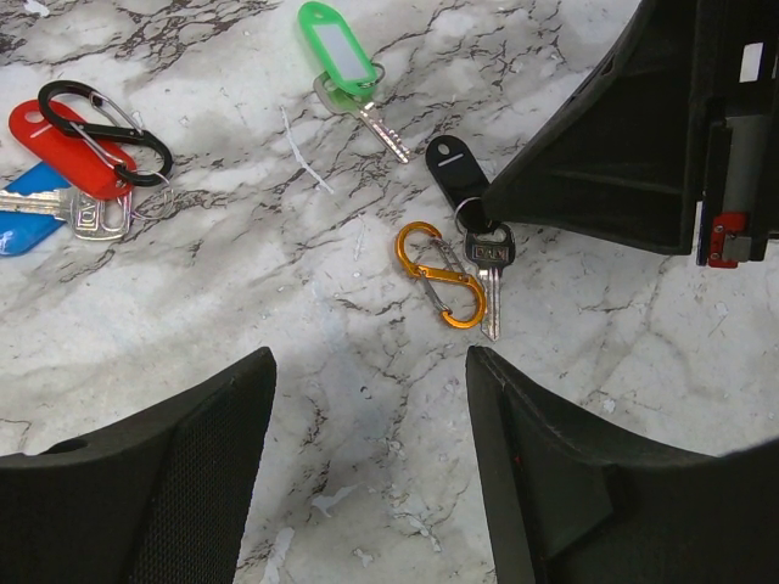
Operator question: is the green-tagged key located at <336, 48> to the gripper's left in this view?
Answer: Yes.
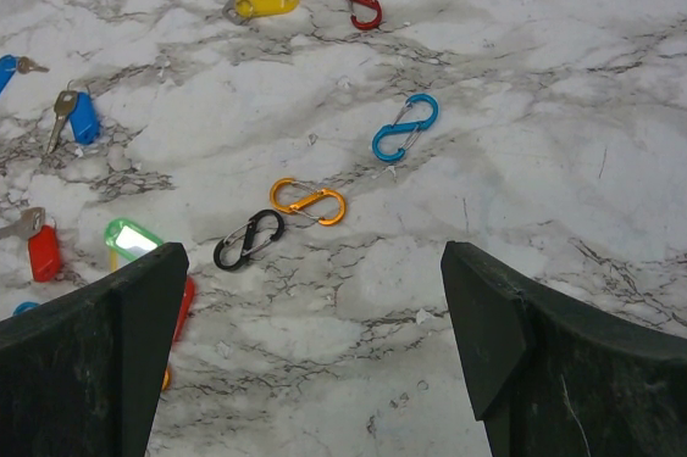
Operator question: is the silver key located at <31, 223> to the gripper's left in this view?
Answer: Yes.
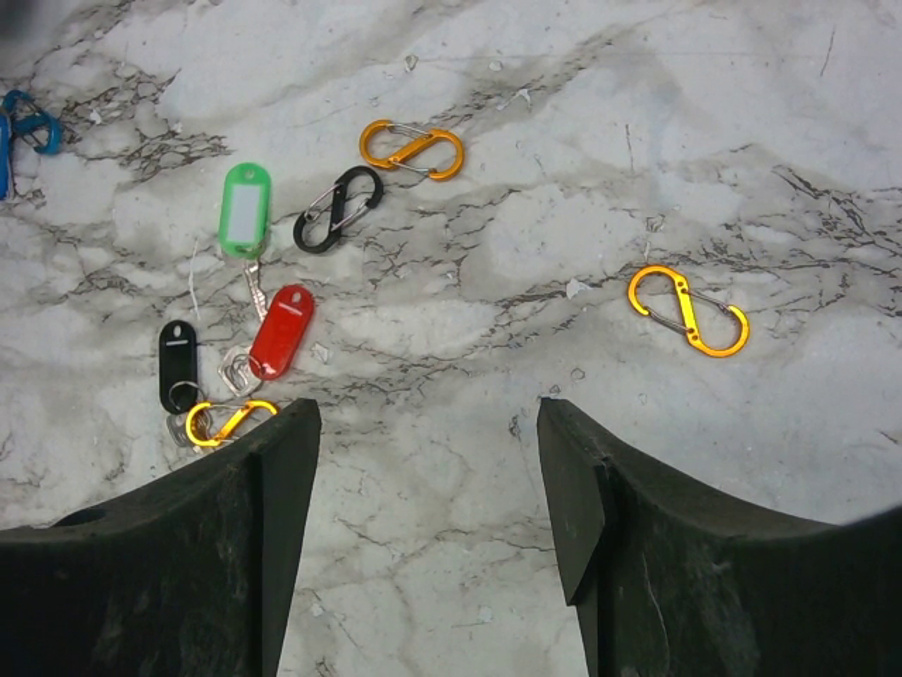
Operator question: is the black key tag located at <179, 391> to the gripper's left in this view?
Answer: Yes.
